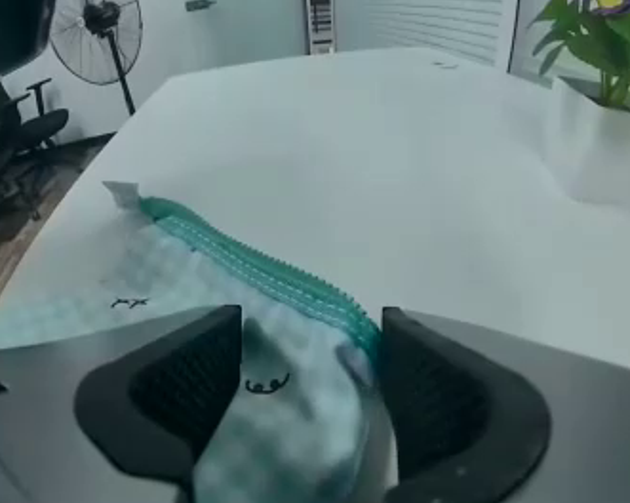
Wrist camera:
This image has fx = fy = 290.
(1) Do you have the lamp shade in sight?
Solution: No
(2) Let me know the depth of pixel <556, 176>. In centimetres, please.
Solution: 16.6 cm
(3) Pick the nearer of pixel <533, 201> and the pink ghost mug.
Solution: Not in frame
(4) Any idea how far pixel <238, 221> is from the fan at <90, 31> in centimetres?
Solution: 184.7 cm
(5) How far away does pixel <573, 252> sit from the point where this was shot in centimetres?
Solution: 12.7 cm
